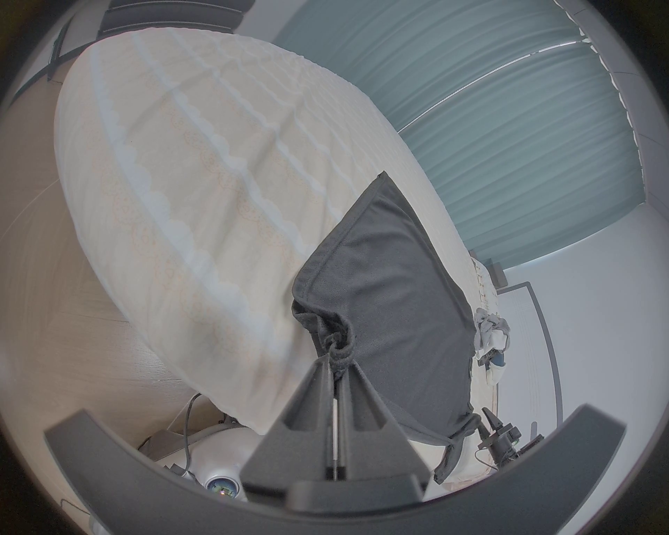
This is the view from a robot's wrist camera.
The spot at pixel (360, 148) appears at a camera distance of fourteen inches.
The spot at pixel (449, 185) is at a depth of fifty-two inches.
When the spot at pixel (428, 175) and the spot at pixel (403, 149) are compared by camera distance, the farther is the spot at pixel (428, 175).
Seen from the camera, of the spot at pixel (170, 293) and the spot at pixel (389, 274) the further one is the spot at pixel (389, 274).
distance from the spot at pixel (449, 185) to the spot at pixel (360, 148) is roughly fifty-six inches
